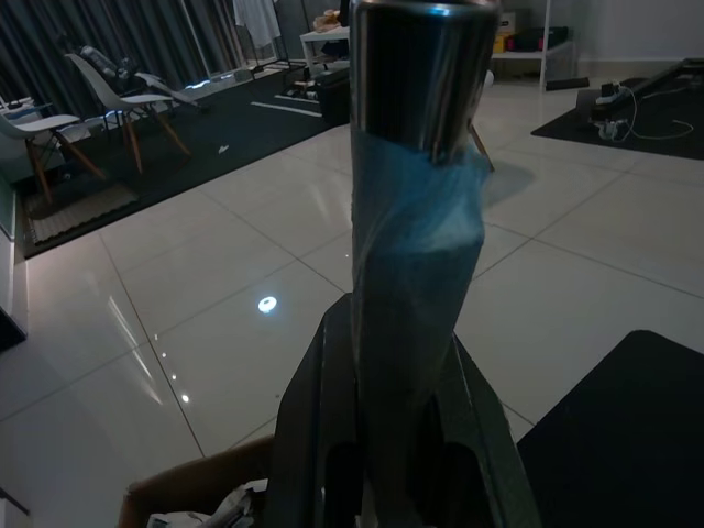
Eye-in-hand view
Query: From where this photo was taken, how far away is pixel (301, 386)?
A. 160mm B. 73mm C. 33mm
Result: B.
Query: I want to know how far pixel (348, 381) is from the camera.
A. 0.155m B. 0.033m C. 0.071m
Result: C.
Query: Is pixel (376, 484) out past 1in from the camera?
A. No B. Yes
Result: B.
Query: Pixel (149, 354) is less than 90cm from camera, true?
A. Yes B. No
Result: B.
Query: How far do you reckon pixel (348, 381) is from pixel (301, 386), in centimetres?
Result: 0.8cm
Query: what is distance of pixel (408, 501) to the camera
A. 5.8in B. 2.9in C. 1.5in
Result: B.
